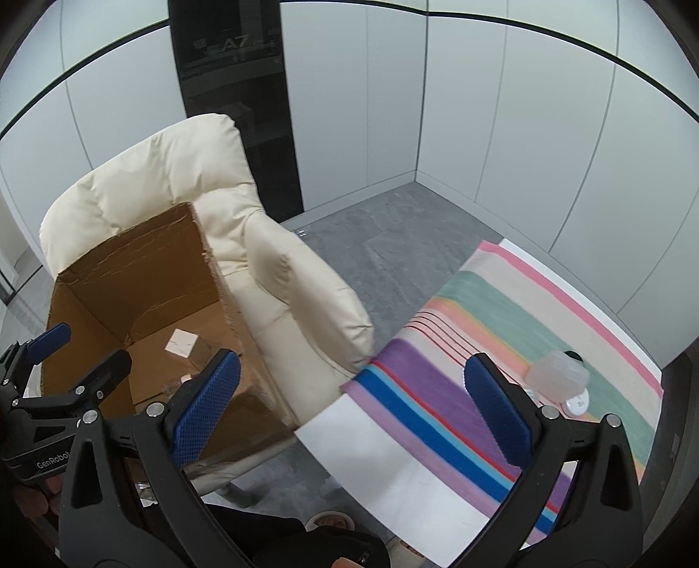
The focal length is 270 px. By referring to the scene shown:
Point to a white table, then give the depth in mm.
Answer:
(385, 463), 262 mm

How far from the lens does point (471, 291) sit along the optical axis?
16.79 inches

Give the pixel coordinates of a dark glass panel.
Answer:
(240,101)

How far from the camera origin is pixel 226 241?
51.1 centimetres

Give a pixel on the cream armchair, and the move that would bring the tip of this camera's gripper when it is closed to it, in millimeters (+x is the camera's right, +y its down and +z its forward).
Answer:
[280, 280], offset (-116, -28, 303)

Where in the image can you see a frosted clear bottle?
(557, 376)

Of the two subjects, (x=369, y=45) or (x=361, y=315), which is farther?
(x=369, y=45)

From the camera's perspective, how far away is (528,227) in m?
1.054

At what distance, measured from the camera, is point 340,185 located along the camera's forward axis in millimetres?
1259

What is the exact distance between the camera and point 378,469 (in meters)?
0.257

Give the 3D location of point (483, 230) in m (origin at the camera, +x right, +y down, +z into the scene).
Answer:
(0.680, -0.229, 1.244)

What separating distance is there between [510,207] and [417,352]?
3.543 ft

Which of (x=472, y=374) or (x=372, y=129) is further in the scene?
(x=372, y=129)

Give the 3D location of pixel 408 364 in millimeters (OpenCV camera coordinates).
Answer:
(79, 121, 347)

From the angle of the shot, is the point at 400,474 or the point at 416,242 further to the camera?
the point at 416,242

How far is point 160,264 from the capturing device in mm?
357

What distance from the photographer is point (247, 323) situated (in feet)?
1.480

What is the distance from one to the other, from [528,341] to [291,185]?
3.415 ft

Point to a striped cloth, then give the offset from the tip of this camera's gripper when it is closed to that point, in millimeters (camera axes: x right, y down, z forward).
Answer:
(459, 393), offset (144, 121, 185)

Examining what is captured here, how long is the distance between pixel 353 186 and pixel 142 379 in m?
1.213

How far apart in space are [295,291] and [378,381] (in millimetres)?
177

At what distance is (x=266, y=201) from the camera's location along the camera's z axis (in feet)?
3.518
